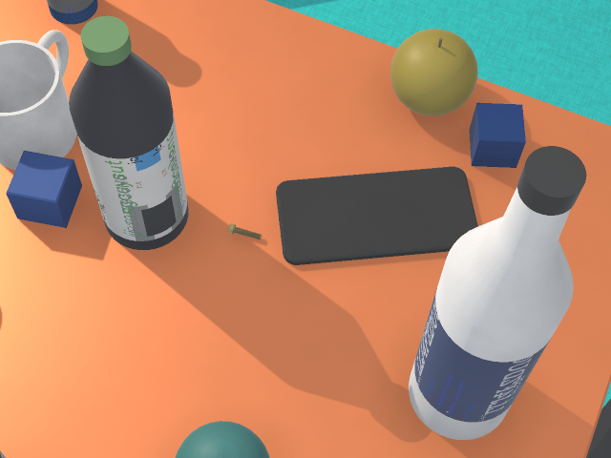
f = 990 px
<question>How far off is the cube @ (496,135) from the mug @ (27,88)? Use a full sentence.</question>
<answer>The mug @ (27,88) and the cube @ (496,135) are 0.40 metres apart.</answer>
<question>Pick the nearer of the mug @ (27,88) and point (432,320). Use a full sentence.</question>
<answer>Of the mug @ (27,88) and point (432,320), nearest the camera position is point (432,320).</answer>
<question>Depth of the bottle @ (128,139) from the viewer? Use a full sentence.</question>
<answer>Along the camera's viewing axis, the bottle @ (128,139) is 0.66 metres out.</answer>
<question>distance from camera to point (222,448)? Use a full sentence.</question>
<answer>Relative to the camera, point (222,448) sits at a depth of 0.65 metres.</answer>
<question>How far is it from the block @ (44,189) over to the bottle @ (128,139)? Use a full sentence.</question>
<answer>distance from the block @ (44,189) to the bottle @ (128,139) is roughly 0.14 metres</answer>
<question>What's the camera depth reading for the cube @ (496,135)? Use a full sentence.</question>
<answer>In this image, the depth of the cube @ (496,135) is roughly 0.81 metres.</answer>
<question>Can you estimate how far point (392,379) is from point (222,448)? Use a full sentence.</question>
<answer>The estimated distance from point (392,379) to point (222,448) is 0.16 metres.</answer>
